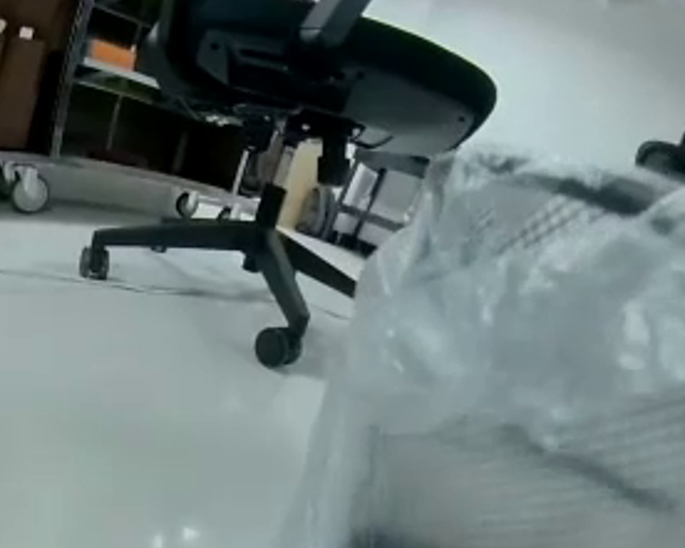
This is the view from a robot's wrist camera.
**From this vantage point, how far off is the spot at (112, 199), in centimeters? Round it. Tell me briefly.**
The camera sees the spot at (112, 199) at a depth of 147 cm.

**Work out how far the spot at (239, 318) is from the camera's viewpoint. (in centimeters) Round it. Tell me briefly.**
Looking through the camera, the spot at (239, 318) is about 70 cm away.

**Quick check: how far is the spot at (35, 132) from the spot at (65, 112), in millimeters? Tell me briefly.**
The distance separating the spot at (35, 132) and the spot at (65, 112) is roughly 104 mm.

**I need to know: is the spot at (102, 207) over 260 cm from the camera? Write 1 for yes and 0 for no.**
0

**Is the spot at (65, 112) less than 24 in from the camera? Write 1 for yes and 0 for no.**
0

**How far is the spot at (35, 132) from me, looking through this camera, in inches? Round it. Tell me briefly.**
Looking through the camera, the spot at (35, 132) is about 35 in away.

